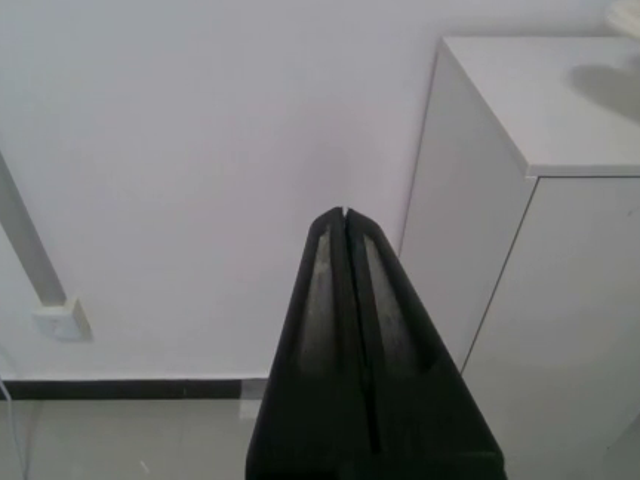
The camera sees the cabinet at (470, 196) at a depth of 50.1 centimetres.
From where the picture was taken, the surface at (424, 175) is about 67.2 centimetres away.
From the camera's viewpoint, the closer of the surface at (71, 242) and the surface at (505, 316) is the surface at (505, 316).
